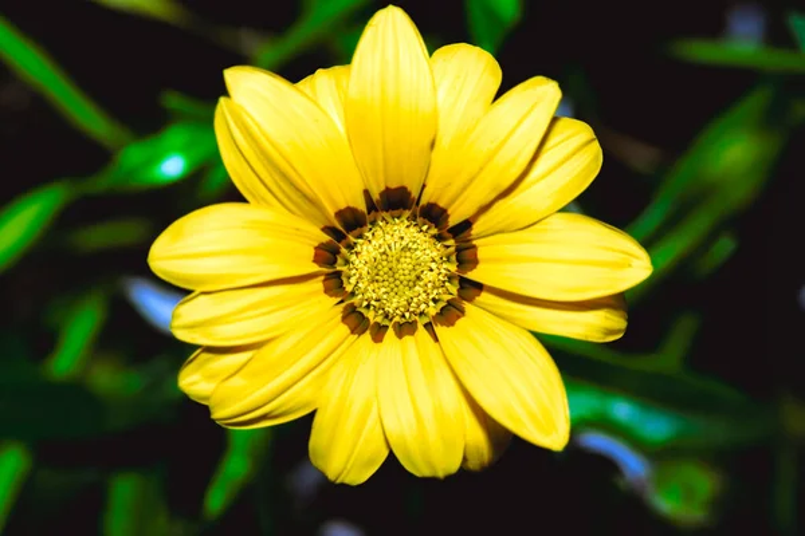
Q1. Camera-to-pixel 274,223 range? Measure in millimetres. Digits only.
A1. 180

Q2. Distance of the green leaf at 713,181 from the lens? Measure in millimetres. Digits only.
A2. 217

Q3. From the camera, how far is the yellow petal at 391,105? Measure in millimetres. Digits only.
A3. 174

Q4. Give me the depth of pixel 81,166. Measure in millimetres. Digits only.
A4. 265

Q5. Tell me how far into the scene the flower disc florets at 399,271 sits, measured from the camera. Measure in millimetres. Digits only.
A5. 198

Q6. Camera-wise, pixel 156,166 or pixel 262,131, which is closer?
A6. pixel 262,131

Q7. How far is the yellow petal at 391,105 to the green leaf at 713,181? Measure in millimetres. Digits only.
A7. 71

